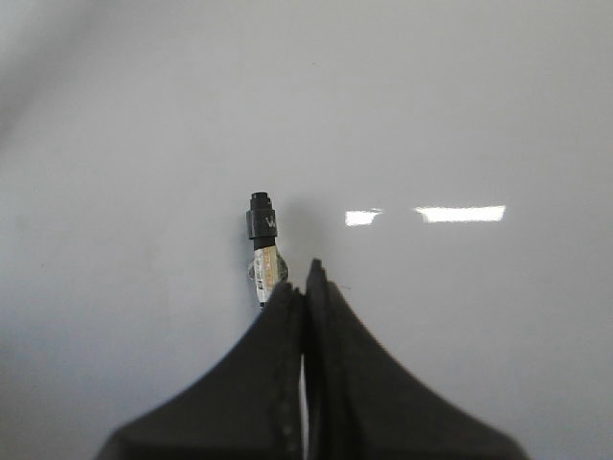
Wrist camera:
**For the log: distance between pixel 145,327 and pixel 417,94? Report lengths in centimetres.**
Roughly 28.1 centimetres.

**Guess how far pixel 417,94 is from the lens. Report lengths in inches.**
14.9 inches, roughly.

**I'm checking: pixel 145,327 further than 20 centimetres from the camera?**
yes

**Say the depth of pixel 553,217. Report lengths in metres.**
Looks like 0.365 metres.

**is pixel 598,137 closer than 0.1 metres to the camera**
no

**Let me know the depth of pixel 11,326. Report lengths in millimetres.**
The camera is 365 millimetres from pixel 11,326.

